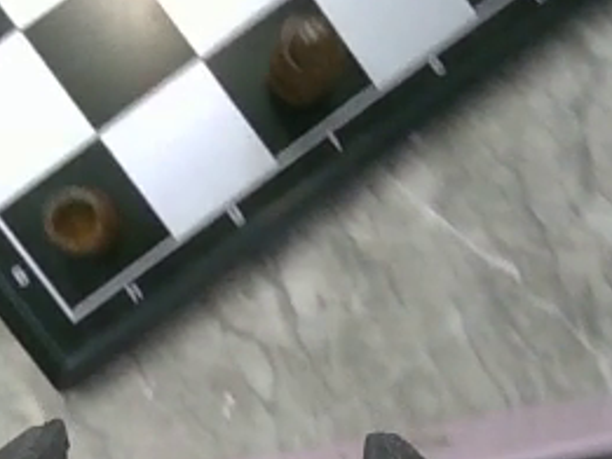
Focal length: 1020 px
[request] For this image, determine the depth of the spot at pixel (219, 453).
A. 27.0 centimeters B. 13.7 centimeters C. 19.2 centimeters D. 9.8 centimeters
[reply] A
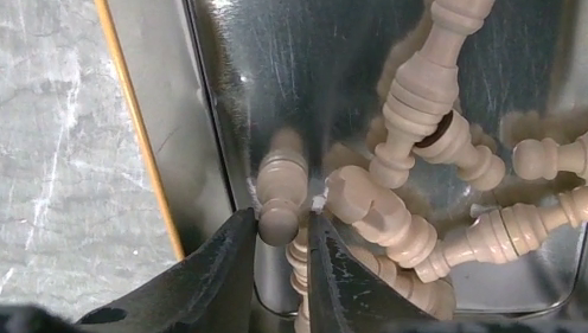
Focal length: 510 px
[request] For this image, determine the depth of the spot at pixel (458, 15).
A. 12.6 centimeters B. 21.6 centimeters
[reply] A
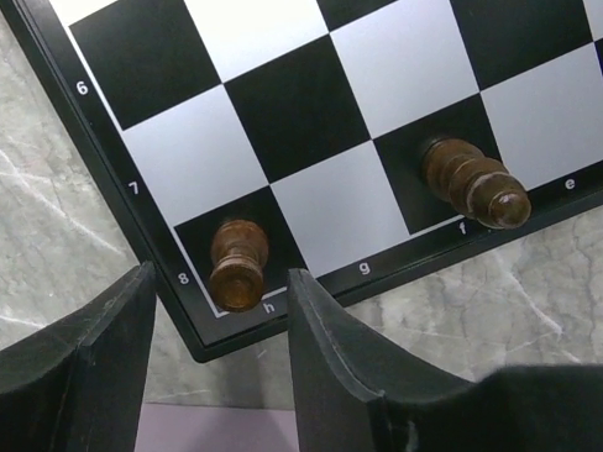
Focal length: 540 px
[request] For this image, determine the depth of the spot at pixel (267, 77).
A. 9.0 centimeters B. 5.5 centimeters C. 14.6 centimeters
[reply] C
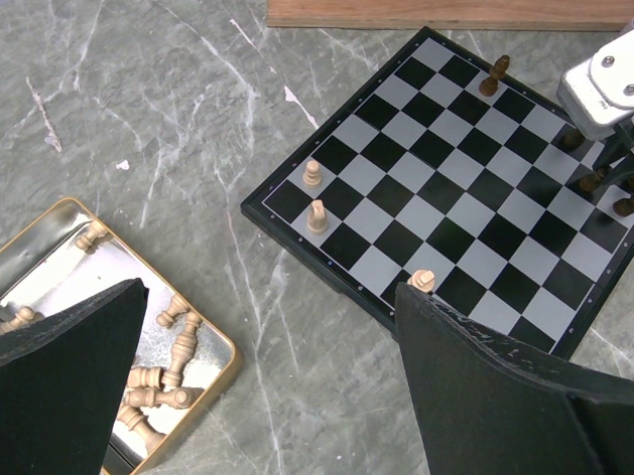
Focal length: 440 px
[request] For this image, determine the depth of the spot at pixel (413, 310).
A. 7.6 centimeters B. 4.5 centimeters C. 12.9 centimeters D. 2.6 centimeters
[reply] C
